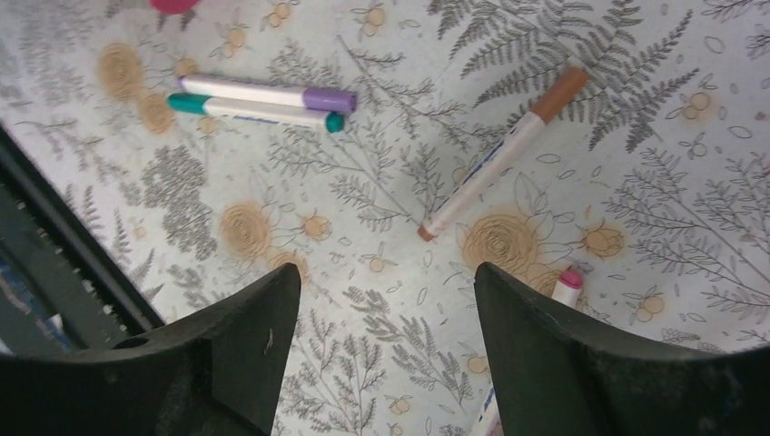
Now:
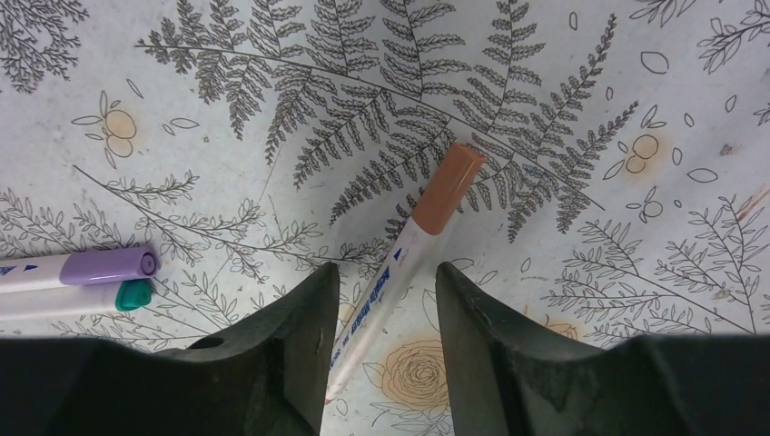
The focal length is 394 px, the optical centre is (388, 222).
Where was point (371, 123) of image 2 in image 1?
[522, 47]
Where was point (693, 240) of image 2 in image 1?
[727, 183]
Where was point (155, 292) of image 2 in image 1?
[343, 128]
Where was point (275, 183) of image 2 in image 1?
[449, 71]
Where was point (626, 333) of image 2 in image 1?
[662, 254]
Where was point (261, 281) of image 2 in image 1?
[414, 137]
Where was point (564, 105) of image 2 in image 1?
[647, 61]
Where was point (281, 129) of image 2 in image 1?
[466, 39]
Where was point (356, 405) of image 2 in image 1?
[438, 260]
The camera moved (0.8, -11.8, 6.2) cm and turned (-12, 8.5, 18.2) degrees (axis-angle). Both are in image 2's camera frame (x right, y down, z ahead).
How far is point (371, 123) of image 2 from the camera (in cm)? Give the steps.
Same point in image 1: (522, 47)
Lens distortion: small
With the camera's turn undone = (522, 47) rotated by (12, -8.5, -18.2) degrees = (393, -84)
Disparity in y = -84 − 123 = -207 px
Pixels from centre = -84 − 222 = -306 px
Depth = (focal length × move down − pixels from centre × move ahead) / disparity = (394 × (-11.8) − (-306) × 6.2) / (-207) = (-4649.2 − (-1897.2)) / (-207) = -2752 / (-207) = 13.3 cm
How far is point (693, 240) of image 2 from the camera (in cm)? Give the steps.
Same point in image 1: (727, 183)
Lens distortion: small
With the camera's turn undone = (727, 183) rotated by (12, -8.5, -18.2) degrees = (616, 13)
Disparity in y = 13 − 240 = -227 px
Pixels from centre = 13 − 222 = -209 px
Depth = (focal length × move down − pixels from centre × move ahead) / disparity = (394 × (-11.8) − (-209) × 6.2) / (-227) = (-4649.2 − (-1295.8)) / (-227) = -3353.4 / (-227) = 14.8 cm
